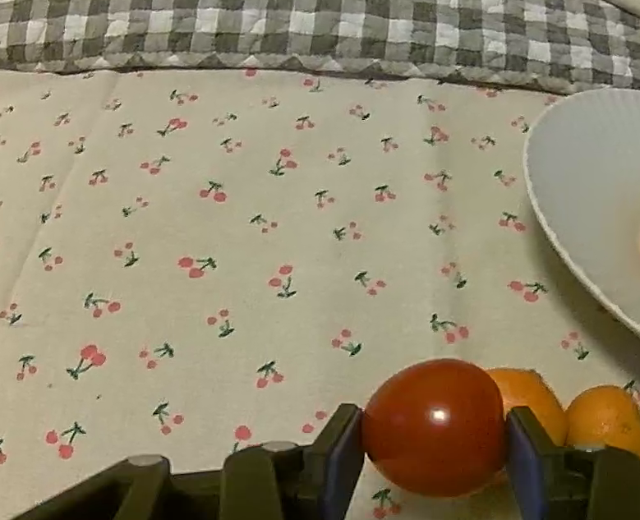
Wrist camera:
The point at [239, 70] sits 375 mm from the camera.
distance from the point at [608, 57] to the red tomato at [435, 427] is roughly 337 mm
As far as I can tell, the red tomato at [435, 427] is 135 mm from the camera.
As the crow flies, the point at [332, 508] to the point at [239, 70] is 320 mm.
